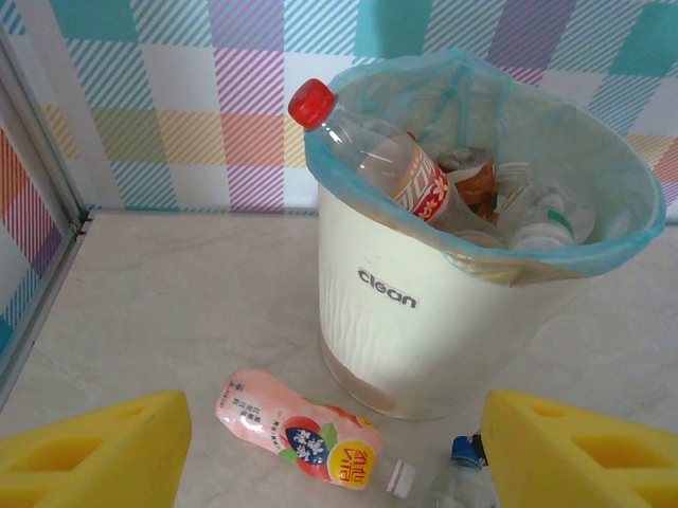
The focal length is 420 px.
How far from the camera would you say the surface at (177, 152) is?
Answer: roughly 618 mm
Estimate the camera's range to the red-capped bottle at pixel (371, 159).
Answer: roughly 293 mm
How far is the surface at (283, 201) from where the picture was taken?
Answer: roughly 695 mm
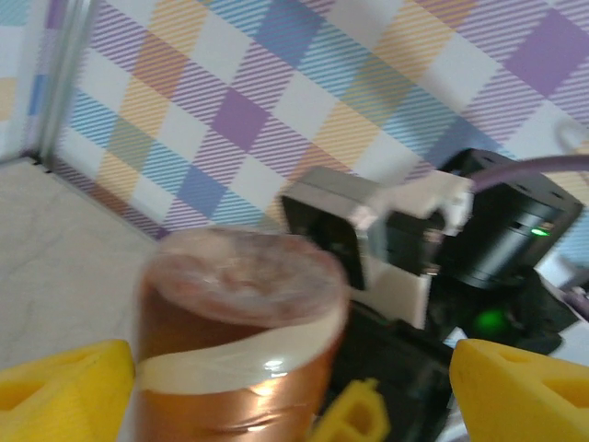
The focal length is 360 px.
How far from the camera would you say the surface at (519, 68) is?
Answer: roughly 538 mm
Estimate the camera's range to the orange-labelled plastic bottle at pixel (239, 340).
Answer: roughly 77 mm
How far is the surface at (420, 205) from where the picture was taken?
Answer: roughly 128 mm
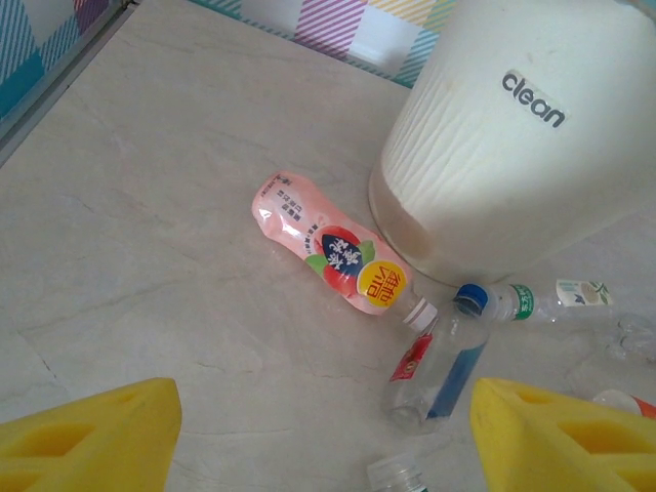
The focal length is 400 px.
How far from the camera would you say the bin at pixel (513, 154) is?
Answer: roughly 293 mm
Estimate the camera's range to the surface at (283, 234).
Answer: roughly 394 mm
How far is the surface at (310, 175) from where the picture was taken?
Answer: roughly 481 mm
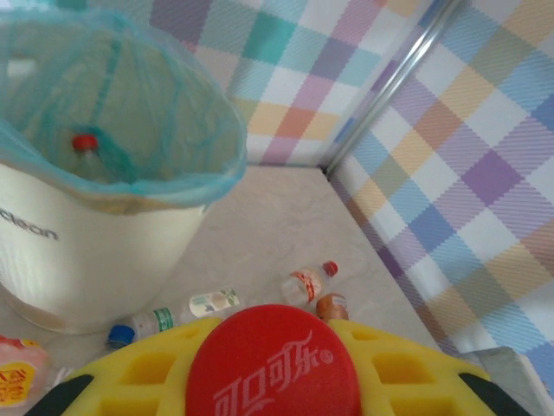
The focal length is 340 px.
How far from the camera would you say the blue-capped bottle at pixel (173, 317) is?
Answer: roughly 469 mm
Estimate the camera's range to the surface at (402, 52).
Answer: roughly 817 mm
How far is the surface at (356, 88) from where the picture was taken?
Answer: roughly 852 mm
